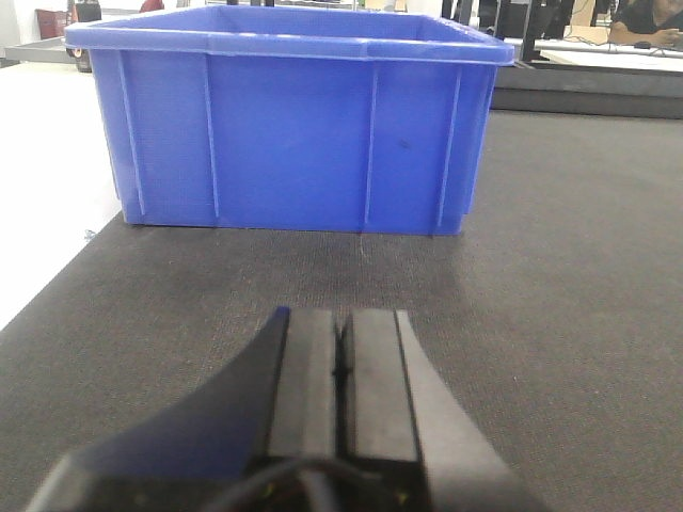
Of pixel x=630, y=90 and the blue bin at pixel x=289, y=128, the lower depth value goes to the blue bin at pixel x=289, y=128.
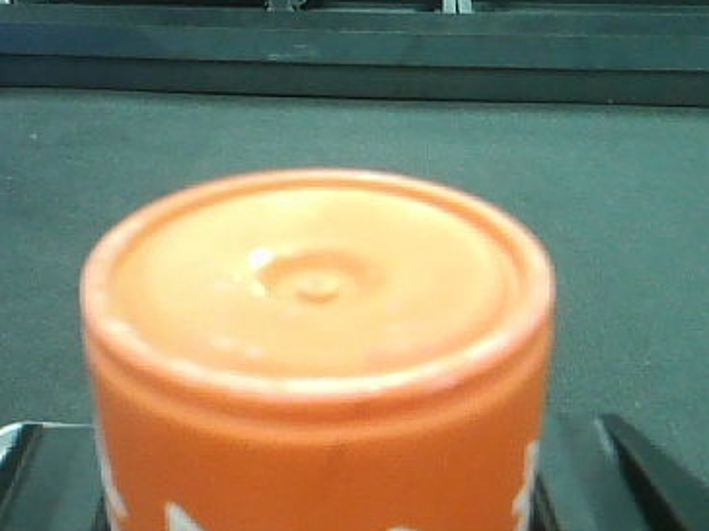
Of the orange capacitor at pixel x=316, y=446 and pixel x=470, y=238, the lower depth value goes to the orange capacitor at pixel x=316, y=446.
